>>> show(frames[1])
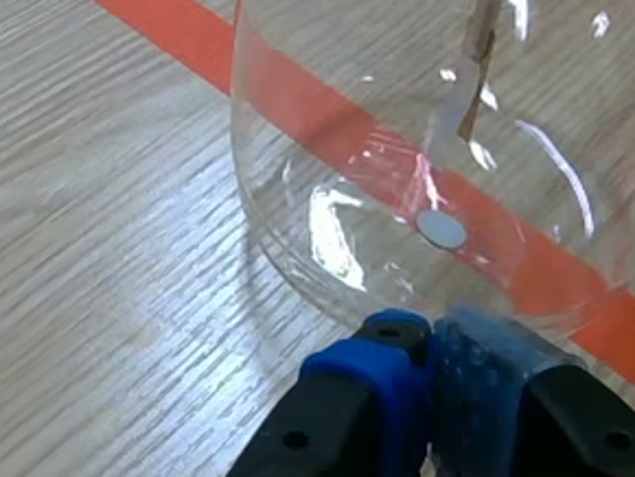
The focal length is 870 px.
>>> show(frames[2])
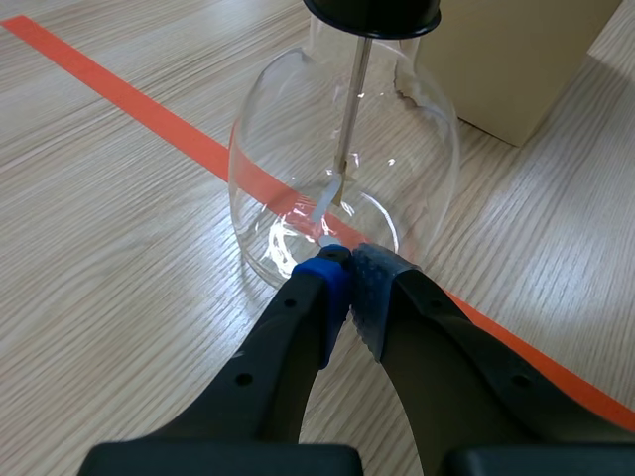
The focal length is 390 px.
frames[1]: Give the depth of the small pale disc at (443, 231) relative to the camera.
22.0 cm
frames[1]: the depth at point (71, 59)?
22.8 cm
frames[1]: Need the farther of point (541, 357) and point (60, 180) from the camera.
point (60, 180)
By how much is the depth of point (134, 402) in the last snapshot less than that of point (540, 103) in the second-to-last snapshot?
9.9 cm
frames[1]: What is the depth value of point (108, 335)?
17.9 cm
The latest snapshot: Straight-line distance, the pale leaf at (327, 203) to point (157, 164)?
10.5 cm
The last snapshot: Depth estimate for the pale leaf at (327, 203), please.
18.9 cm
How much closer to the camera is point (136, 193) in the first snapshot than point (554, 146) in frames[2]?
6.3 cm
